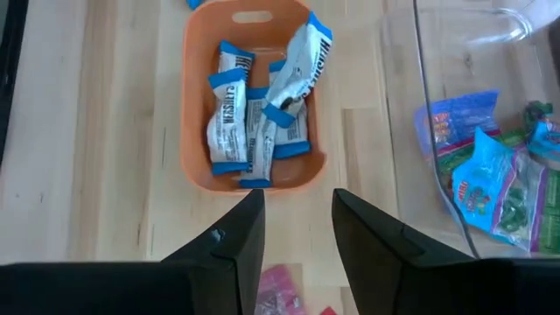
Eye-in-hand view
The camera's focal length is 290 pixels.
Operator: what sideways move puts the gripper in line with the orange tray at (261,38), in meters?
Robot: left: 0.027
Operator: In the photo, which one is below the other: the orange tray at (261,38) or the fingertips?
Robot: the fingertips
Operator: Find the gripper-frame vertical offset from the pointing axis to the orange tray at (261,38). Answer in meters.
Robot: up: 0.065
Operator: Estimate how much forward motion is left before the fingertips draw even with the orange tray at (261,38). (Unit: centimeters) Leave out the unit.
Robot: 18.8
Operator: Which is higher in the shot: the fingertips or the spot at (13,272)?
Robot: the fingertips
